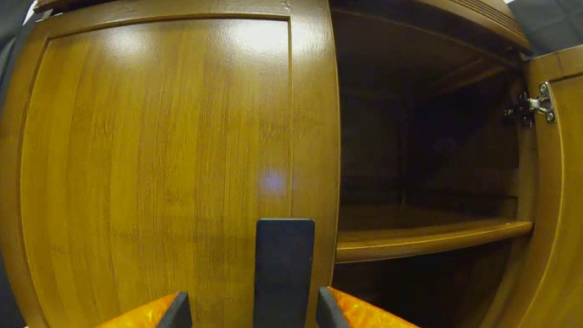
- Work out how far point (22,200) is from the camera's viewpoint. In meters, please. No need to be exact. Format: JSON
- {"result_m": 0.13}
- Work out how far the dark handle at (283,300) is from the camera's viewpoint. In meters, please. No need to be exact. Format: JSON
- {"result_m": 0.14}
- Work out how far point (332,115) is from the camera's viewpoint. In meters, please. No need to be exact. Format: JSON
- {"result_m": 0.18}
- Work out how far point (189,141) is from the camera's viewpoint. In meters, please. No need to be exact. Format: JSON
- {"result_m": 0.16}
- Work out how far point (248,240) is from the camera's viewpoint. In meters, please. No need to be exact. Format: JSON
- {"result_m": 0.16}
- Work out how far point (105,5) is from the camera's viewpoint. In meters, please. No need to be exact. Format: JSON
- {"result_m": 0.15}
